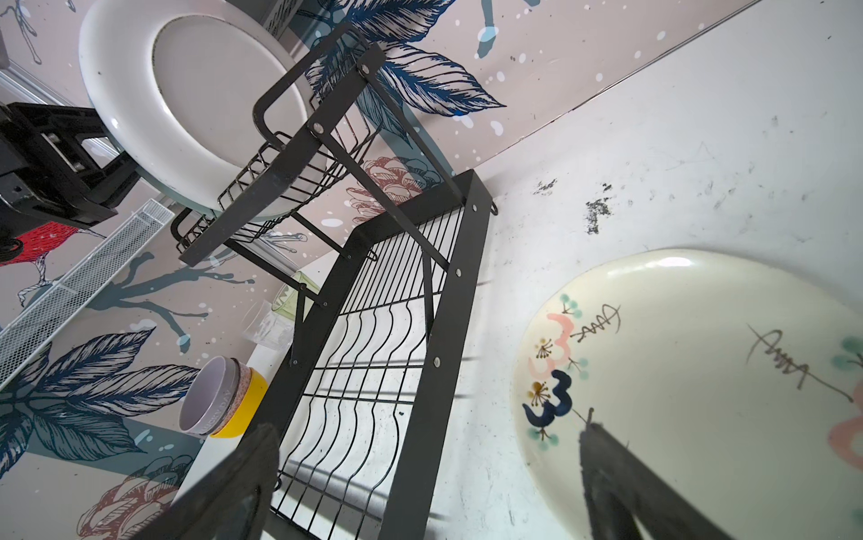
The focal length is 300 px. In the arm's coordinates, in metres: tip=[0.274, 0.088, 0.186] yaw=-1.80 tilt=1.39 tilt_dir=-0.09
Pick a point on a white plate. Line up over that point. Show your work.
White plate: at (747, 434)
Spot straight below the gripper: (603, 539)
Error right in the image ≈ 0.094 m
Error up in the image ≈ 0.031 m
Image right, in the arm's axes = (cos(yaw), sin(yaw)) = (cos(-1.80), sin(-1.80)) = (-0.227, -0.974)
Image up, in the arm's axes = (-sin(yaw), cos(yaw)) = (0.974, -0.227)
Move = error right · image right + error up · image up = 0.094 · (-0.227, -0.974) + 0.031 · (0.974, -0.227) = (0.009, -0.099) m
New position = tip + move = (0.274, 0.088) + (0.009, -0.099) = (0.283, -0.011) m
Distance to move = √(0.009² + (-0.099)²) = 0.099 m
Lined up to begin with (within 0.02 m)? 0.099 ≥ 0.02, so no
